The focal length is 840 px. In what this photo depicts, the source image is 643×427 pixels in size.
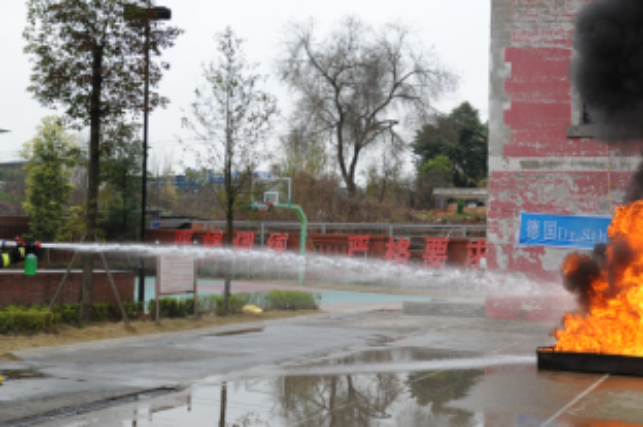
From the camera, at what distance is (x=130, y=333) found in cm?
1413

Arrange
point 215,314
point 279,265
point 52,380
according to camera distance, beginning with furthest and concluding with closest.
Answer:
point 279,265
point 215,314
point 52,380

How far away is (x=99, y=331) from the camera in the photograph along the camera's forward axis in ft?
45.9

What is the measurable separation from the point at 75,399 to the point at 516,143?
35.2ft

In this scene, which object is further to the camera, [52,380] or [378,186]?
[378,186]

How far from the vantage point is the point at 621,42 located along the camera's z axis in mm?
11755

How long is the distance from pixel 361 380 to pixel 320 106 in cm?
3699

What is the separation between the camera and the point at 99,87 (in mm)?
15114

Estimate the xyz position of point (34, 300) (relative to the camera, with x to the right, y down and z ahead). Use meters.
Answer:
(-5.54, 1.65, 16.61)

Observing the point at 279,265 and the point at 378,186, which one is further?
the point at 378,186

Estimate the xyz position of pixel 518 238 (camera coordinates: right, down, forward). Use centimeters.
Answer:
(389, 48, 1650)

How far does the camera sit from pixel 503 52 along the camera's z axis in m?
16.7

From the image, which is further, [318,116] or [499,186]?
[318,116]

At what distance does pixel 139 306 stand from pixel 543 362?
26.7 feet

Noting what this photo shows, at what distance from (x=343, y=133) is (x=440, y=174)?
7.50 m

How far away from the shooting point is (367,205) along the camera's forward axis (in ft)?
132

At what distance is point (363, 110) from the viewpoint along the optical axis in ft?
151

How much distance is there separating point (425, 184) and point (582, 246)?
115 feet

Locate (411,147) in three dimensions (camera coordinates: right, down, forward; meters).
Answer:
(5.52, -4.06, 51.15)

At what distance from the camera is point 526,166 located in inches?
648

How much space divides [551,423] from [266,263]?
2489 cm

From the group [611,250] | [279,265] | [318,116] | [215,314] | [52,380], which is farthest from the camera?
[318,116]

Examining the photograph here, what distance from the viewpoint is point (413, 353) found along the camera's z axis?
12362mm
